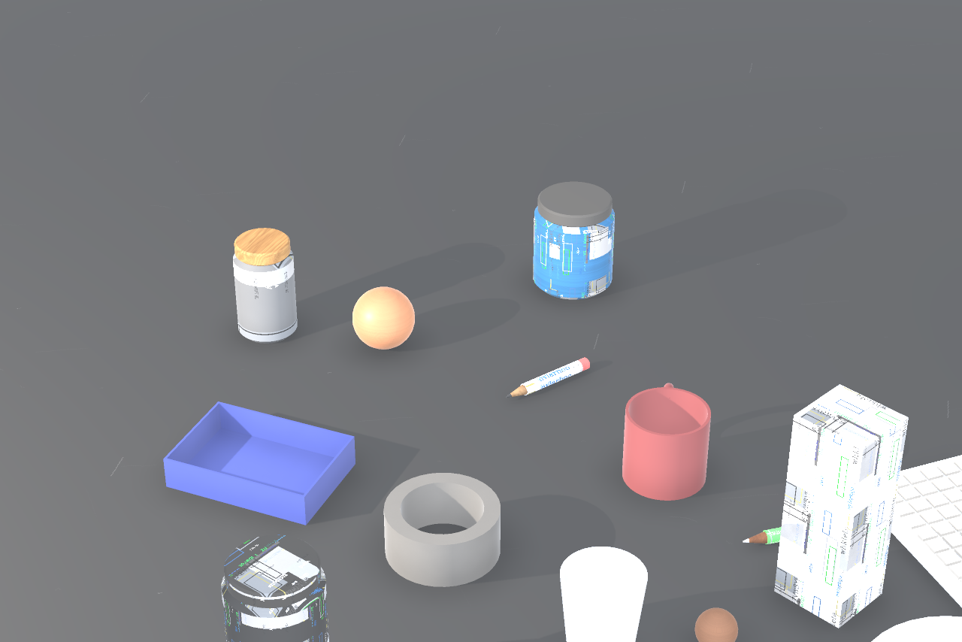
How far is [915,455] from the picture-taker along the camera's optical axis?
72.41 inches

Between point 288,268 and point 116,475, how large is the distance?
0.987ft

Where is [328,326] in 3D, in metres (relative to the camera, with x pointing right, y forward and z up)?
(-0.166, 2.038, -0.006)

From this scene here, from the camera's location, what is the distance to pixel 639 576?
5.045 feet

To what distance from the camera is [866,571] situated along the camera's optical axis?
1621 mm

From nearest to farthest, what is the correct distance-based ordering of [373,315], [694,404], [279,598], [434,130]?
[279,598]
[694,404]
[373,315]
[434,130]

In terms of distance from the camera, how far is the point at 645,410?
181.2 centimetres

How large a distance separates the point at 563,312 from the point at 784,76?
70.0 centimetres

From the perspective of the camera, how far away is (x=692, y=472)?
69.64 inches

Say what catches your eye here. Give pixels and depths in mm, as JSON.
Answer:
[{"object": "ball", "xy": [716, 626], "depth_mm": 1579}, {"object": "jar", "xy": [274, 592], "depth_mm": 1444}]

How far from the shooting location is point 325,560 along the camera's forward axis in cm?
170.2

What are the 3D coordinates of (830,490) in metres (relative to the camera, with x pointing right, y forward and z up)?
(0.293, 1.566, -0.142)

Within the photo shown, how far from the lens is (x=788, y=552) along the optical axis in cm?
163.3

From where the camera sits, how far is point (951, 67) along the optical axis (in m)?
2.613

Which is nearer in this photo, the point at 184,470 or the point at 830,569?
the point at 830,569

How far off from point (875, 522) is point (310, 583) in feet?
1.610

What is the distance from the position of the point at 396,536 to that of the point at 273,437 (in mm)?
240

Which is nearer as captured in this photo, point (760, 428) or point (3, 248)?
point (760, 428)
